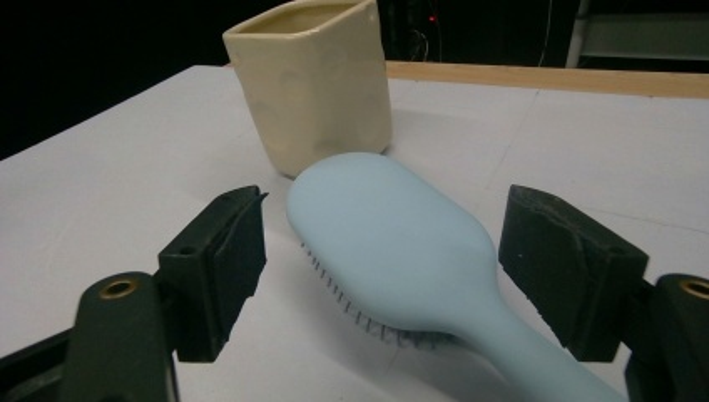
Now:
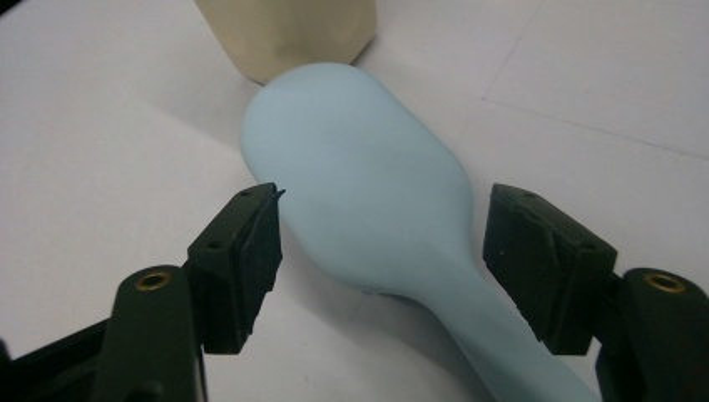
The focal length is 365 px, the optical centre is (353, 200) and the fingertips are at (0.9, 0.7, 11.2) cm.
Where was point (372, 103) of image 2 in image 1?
[400, 176]
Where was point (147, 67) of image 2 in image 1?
[190, 168]
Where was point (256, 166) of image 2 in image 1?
[296, 221]
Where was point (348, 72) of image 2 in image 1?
[375, 157]
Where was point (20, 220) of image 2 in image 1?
[47, 291]
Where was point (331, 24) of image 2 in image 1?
[361, 129]
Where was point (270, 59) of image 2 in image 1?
[308, 152]
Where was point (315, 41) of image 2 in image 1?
[346, 139]
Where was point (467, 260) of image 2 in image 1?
[498, 293]
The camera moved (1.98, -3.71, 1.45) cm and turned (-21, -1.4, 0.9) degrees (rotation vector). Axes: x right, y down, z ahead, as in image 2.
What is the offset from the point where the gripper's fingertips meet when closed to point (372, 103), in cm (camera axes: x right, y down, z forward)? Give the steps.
In image 1: (400, 176)
Lens distortion: small
With the camera's turn undone = (400, 176) rotated by (21, 1.4, -0.9) degrees = (413, 30)
Parallax in y = 30 - 103 = -73 px
Pixels from centre = 30 - 200 = -170 px
Depth = (focal length * move down - pixels from centre * move ahead) / parallax = (365 * (-3.71) - (-170) * 1.45) / (-73) = (-1354.15 - (-246.5)) / (-73) = -1107.65 / (-73) = 15.2 cm
Right of the camera = (x - centre x) * depth / focal length = (372 - 353) * 15.2 / 365 = 0.8 cm
Down from the camera = (y - centre y) * depth / focal length = (103 - 200) * 15.2 / 365 = -4.0 cm
From the fingertips = (right, down, depth) - fingertips = (0.8, -4.0, 15.2) - (0.9, 0.7, 11.2) = (-0.1, -4.7, 4.0) cm
Between the fingers? no
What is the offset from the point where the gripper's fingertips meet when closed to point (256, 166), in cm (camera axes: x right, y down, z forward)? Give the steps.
In image 1: (296, 221)
Lens distortion: small
With the camera's turn undone = (296, 221) rotated by (21, 1.4, -0.9) degrees = (302, 85)
Parallax in y = 85 - 166 = -81 px
Pixels from centre = 85 - 200 = -115 px
Depth = (focal length * move down - pixels from centre * move ahead) / parallax = (365 * (-3.71) - (-115) * 1.45) / (-81) = (-1354.15 - (-166.75)) / (-81) = -1187.4 / (-81) = 14.7 cm
Right of the camera = (x - centre x) * depth / focal length = (256 - 353) * 14.7 / 365 = -3.9 cm
Down from the camera = (y - centre y) * depth / focal length = (166 - 200) * 14.7 / 365 = -1.4 cm
From the fingertips = (right, down, depth) - fingertips = (-3.9, -1.4, 14.7) - (0.9, 0.7, 11.2) = (-4.8, -2.1, 3.5) cm
Between the fingers? no
